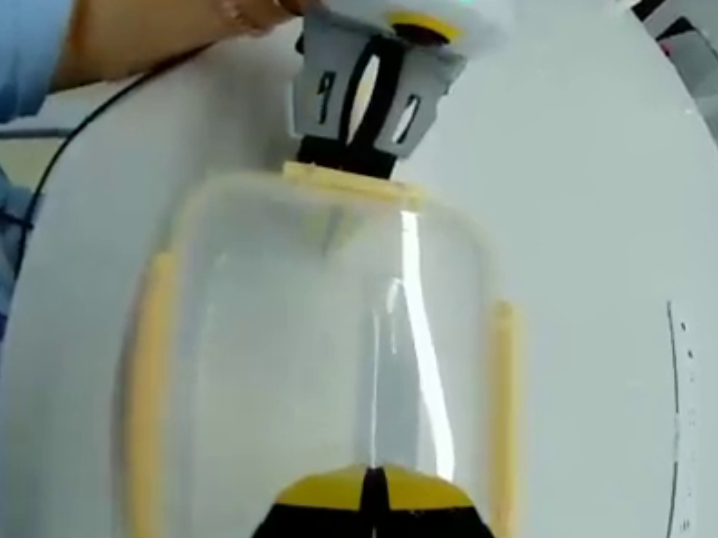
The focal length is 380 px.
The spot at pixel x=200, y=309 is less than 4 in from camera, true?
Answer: No.
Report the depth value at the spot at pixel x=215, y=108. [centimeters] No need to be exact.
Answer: About 25 cm.
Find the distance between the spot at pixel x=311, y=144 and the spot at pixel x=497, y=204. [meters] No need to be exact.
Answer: About 0.16 m.
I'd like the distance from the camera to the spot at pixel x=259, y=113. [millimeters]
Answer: About 255 mm.
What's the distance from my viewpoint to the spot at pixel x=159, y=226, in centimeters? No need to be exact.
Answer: About 21 cm.
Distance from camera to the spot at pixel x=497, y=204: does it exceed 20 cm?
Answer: Yes.
